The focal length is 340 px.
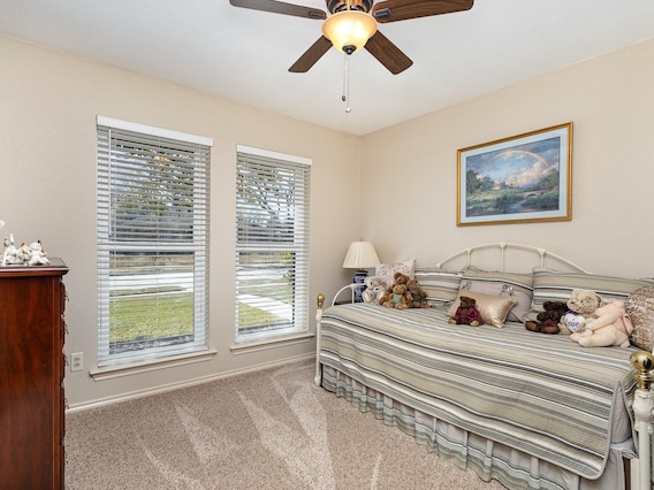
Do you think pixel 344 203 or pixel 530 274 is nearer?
pixel 530 274

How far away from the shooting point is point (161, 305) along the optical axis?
9.19 feet

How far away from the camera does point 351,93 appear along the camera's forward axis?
9.62ft

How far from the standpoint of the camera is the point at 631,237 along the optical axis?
2216mm

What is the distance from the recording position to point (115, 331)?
2602 mm

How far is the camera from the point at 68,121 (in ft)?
7.78

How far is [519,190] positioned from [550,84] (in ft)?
2.57

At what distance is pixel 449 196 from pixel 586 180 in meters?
1.03

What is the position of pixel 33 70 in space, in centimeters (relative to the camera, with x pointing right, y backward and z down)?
(-193, -225, -115)

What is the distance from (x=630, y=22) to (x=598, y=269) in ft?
4.89

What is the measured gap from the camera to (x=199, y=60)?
2432 mm

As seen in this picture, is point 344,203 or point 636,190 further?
point 344,203

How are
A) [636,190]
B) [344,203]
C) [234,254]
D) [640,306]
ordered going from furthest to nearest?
[344,203], [234,254], [636,190], [640,306]

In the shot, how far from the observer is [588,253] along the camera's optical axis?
2.39 meters

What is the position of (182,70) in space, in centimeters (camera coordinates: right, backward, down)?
(-109, -258, -131)

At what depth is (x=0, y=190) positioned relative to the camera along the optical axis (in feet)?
7.09

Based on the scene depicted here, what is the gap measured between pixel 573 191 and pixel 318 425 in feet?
7.84

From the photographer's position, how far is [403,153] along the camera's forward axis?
3.59m

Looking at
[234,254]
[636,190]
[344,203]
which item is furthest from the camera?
[344,203]

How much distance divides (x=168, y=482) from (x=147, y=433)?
22.0 inches

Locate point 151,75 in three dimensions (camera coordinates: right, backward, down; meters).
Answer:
(-1.36, -2.66, -1.32)

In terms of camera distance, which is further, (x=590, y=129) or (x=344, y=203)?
(x=344, y=203)

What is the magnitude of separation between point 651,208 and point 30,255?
3.24 meters
